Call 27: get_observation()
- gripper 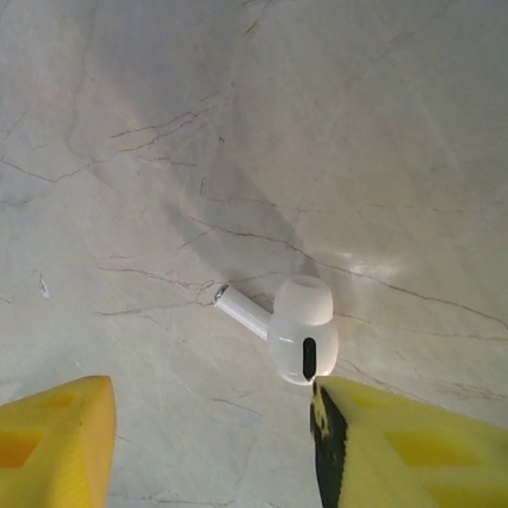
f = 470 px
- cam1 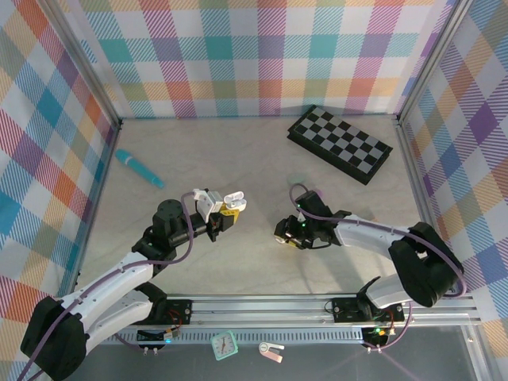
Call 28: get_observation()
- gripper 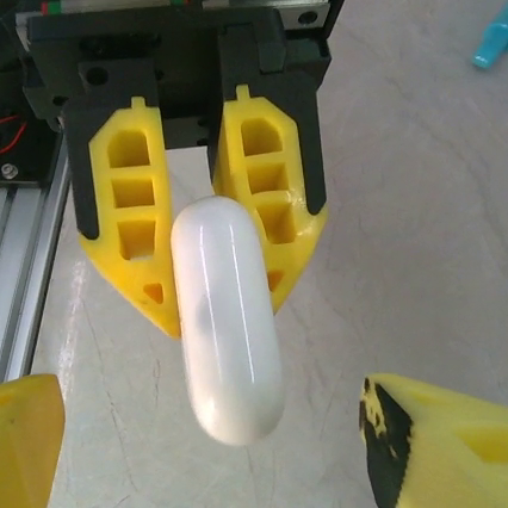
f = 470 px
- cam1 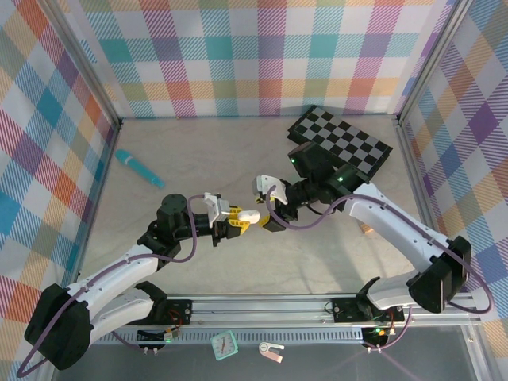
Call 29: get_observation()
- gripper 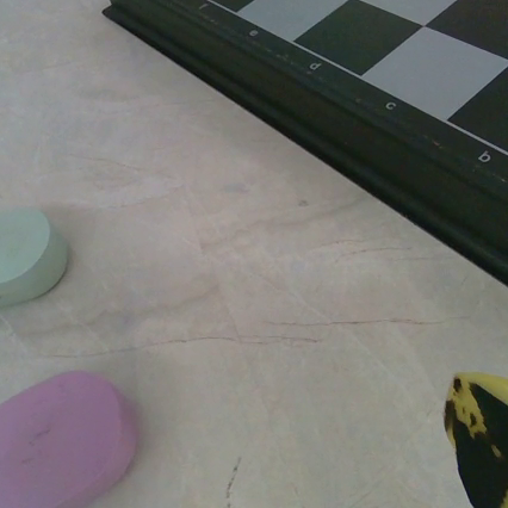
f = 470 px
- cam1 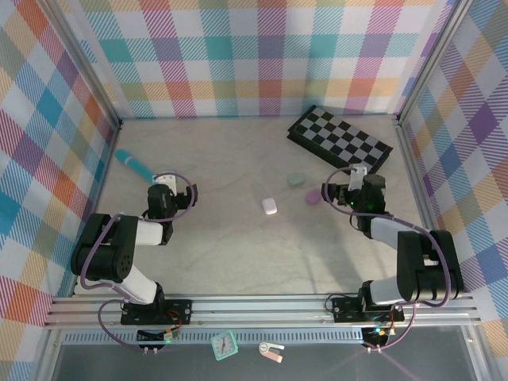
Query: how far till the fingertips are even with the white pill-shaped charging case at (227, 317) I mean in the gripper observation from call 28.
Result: 1.6 centimetres
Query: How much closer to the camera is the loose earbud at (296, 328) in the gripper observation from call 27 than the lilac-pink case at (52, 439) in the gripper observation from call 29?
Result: 5.1 centimetres
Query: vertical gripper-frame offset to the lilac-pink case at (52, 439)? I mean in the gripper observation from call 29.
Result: 5.9 centimetres down
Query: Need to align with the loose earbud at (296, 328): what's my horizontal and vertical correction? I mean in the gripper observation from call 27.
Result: 1.8 centimetres to the right / 0.7 centimetres up
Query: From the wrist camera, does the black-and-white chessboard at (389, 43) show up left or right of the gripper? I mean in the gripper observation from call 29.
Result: right
